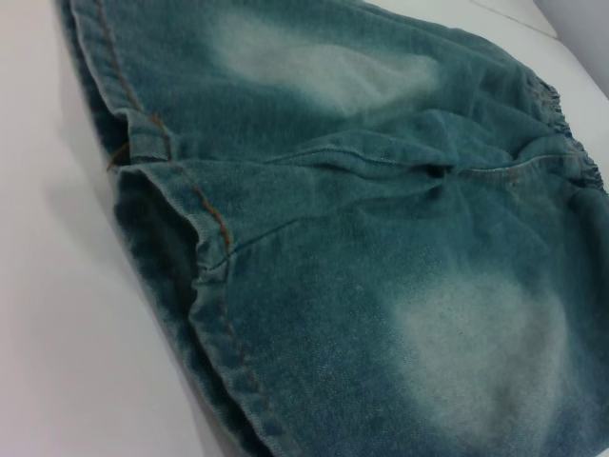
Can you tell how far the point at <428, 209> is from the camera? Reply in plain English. Approximately 350 millimetres.
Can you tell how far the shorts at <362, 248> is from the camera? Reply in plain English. Approximately 293 millimetres.
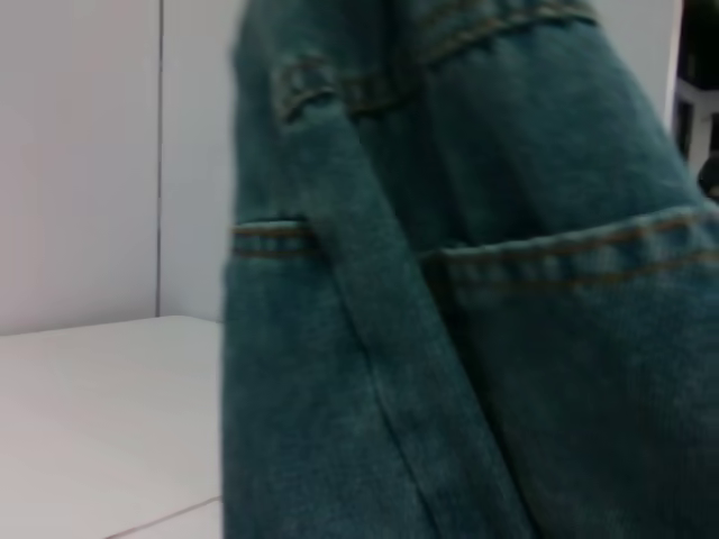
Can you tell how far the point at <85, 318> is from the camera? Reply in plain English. Approximately 1033 millimetres.
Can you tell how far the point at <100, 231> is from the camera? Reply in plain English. Approximately 1034 millimetres.
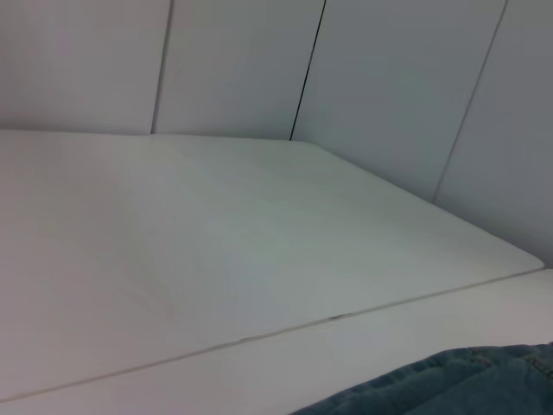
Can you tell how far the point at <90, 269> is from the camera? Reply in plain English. Approximately 492 millimetres.
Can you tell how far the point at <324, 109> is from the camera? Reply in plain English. Approximately 1169 millimetres.
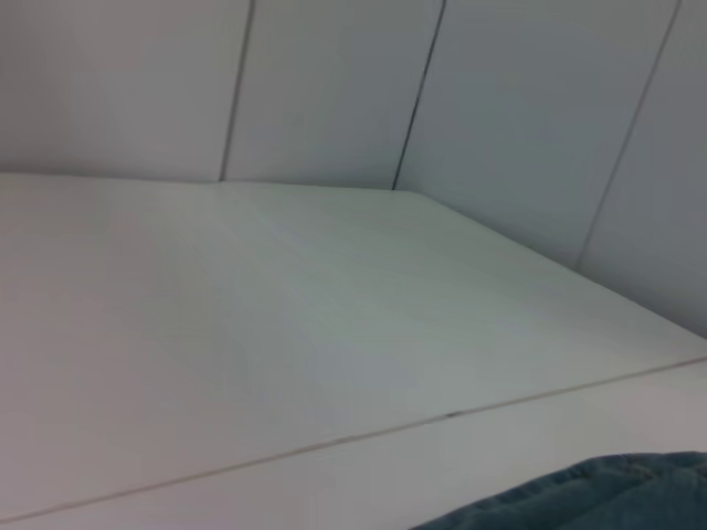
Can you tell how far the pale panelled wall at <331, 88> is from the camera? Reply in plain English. Approximately 1042 millimetres.
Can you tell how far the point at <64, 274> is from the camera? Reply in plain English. Approximately 591 millimetres.
